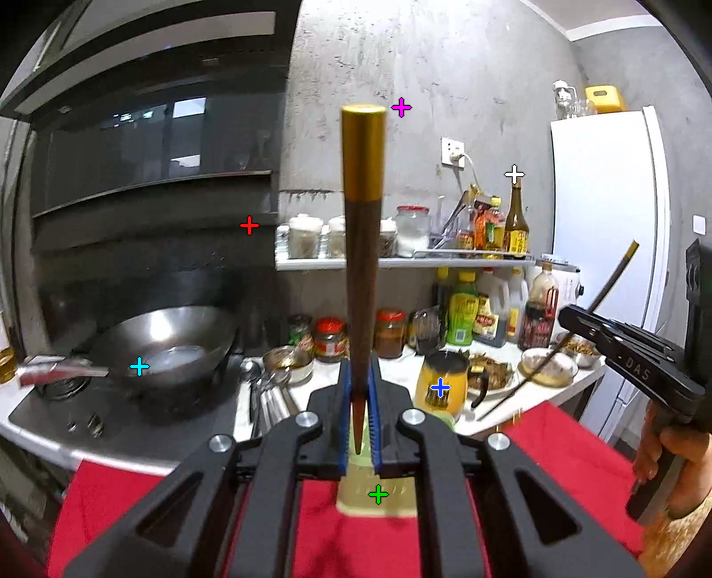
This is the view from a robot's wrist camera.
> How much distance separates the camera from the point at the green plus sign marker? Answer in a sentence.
The camera depth at the point at the green plus sign marker is 0.277m.
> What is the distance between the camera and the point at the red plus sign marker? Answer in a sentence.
From the lens, the point at the red plus sign marker is about 0.639m away.
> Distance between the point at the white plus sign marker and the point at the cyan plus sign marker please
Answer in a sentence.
Between the point at the white plus sign marker and the point at the cyan plus sign marker, the distance is 1.306m.
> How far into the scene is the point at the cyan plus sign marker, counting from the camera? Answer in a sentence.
Seen from the camera, the point at the cyan plus sign marker lies at a depth of 0.480m.
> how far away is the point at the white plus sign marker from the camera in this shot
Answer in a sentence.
From the lens, the point at the white plus sign marker is about 0.821m away.
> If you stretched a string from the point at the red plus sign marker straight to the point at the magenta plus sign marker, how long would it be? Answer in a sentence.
Measured in 3D, the distance from the point at the red plus sign marker to the point at the magenta plus sign marker is 0.557m.
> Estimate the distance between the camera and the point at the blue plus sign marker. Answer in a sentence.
The point at the blue plus sign marker is at a depth of 0.450m.
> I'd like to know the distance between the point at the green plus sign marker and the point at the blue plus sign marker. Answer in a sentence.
The Euclidean distance from the point at the green plus sign marker to the point at the blue plus sign marker measures 0.228m.
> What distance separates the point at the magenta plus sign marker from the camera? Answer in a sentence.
Measured from the camera, the point at the magenta plus sign marker is 0.660m away.
